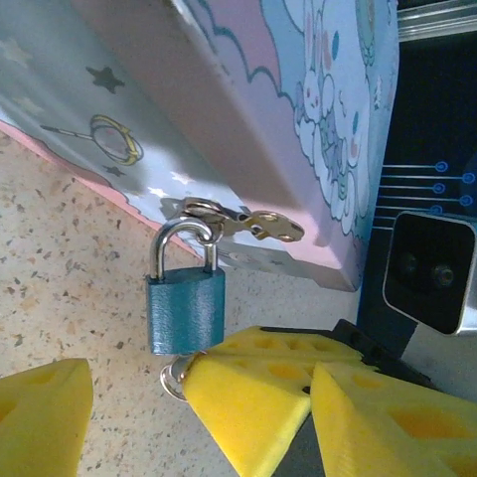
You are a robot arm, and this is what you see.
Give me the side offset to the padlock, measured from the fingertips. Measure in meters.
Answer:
Left 0.005 meters
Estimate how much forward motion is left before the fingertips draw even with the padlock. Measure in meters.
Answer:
0.027 meters
